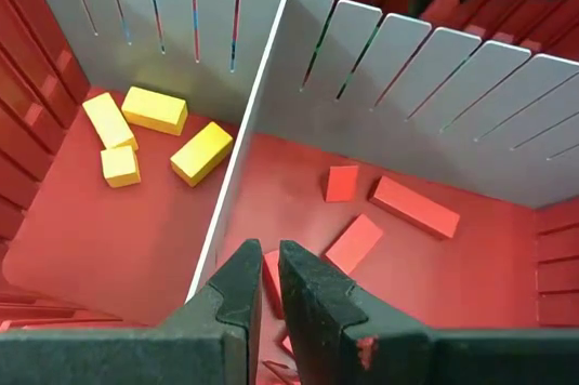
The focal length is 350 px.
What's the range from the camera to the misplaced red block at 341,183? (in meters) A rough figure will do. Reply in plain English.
Somewhere near 0.37 meters.

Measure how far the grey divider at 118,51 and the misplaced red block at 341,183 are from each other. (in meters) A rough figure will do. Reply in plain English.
The distance is about 0.26 meters.

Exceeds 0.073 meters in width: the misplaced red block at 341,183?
no

